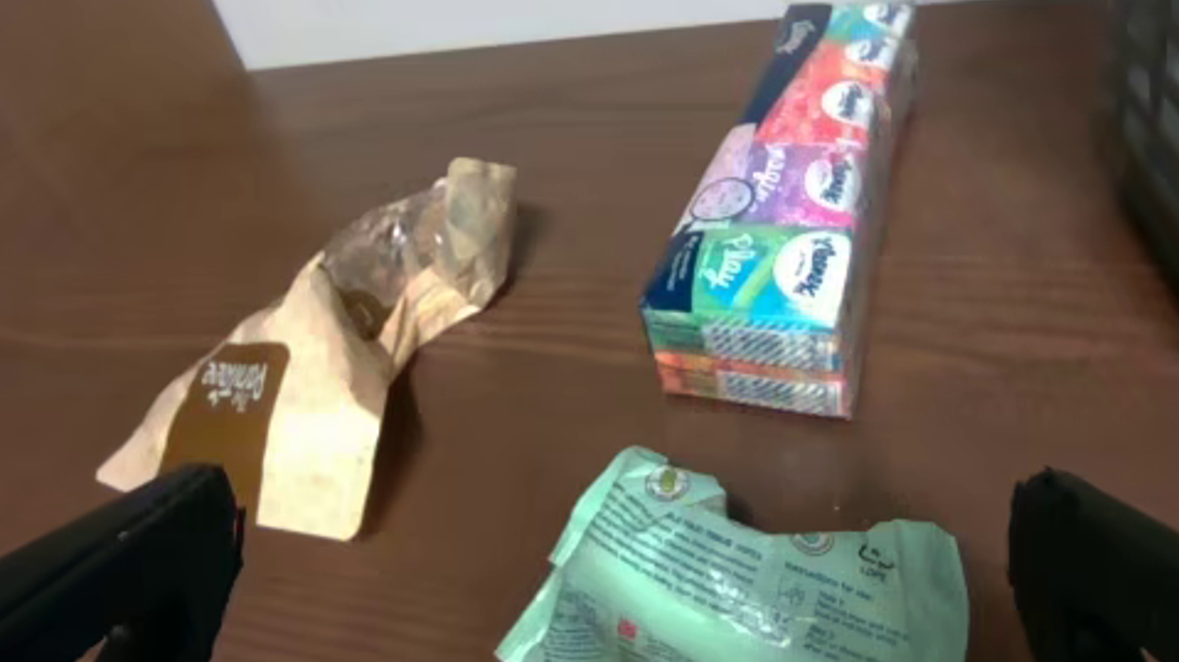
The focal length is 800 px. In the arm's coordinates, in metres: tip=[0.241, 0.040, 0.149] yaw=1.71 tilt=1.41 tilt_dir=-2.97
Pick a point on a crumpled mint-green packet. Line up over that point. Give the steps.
Crumpled mint-green packet: pixel (751, 572)
Where the gripper would land: below the picture
Gap right in the picture ~ 0.014 m
Gap up in the picture ~ 0.053 m
Picture right, in the arm's axes = (cos(yaw), sin(yaw)) = (cos(1.71), sin(1.71)) = (-0.139, 0.990)
Picture up, in the arm's axes = (-sin(yaw), cos(yaw)) = (-0.990, -0.139)
Move = gap right * picture right + gap up * picture up = 0.014 * (-0.139, 0.990) + 0.053 * (-0.990, -0.139) = (-0.054, 0.006) m
Target = tip + move = (0.241, 0.040) + (-0.054, 0.006) = (0.187, 0.046) m
Length of the move = sqrt((-0.054)**2 + 0.006**2) = 0.054 m
Lined up already (within 0.02 m)? 0.054 >= 0.02, so no
